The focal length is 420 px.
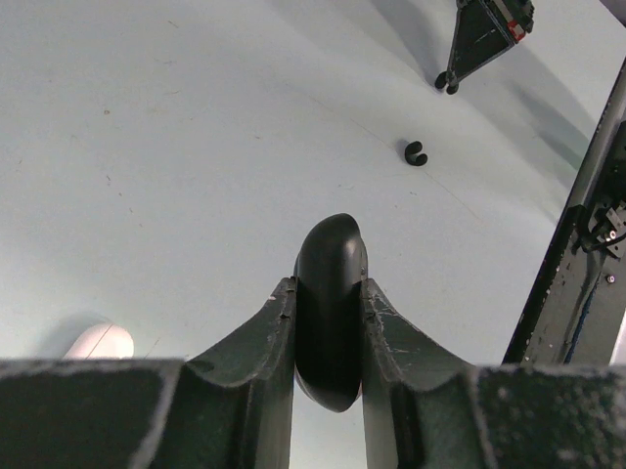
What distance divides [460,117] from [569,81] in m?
0.206

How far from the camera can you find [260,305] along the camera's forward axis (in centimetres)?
37.4

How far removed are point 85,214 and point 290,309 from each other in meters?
0.290

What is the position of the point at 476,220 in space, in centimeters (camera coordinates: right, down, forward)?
(18.4, -1.6, 46.3)

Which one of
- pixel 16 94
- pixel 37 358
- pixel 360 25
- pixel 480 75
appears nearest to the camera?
pixel 37 358

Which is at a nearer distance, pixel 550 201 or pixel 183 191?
pixel 183 191

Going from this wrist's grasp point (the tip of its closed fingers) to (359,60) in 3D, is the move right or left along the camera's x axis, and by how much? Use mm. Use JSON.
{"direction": "right", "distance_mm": 43}

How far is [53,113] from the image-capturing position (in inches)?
13.69

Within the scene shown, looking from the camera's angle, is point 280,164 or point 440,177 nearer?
point 280,164

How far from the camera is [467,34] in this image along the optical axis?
420mm

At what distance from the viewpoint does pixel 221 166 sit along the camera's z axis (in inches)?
15.07

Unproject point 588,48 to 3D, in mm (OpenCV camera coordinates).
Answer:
(392, -266, 573)

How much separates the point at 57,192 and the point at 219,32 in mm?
204

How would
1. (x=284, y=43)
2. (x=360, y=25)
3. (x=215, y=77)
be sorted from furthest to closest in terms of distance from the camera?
(x=360, y=25) > (x=284, y=43) > (x=215, y=77)

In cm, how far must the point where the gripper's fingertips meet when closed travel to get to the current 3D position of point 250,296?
23.4

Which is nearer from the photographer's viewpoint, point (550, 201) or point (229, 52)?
point (229, 52)

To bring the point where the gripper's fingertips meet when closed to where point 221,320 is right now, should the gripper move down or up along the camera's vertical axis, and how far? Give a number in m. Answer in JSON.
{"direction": "down", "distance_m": 0.054}

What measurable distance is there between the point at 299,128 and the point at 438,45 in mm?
212

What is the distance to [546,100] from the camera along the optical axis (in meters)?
0.529

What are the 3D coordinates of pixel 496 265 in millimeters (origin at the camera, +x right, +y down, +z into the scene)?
(206, 35, 461)

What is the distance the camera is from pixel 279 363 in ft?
0.282

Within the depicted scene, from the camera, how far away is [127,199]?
0.354m

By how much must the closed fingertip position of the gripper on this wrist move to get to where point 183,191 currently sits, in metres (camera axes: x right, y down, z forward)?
(-0.118, -0.057, 0.220)

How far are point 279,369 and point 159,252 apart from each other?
0.966 feet

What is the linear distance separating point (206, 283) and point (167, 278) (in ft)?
0.103

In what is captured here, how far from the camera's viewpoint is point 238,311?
0.367 m

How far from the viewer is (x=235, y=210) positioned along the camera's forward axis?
1.247ft
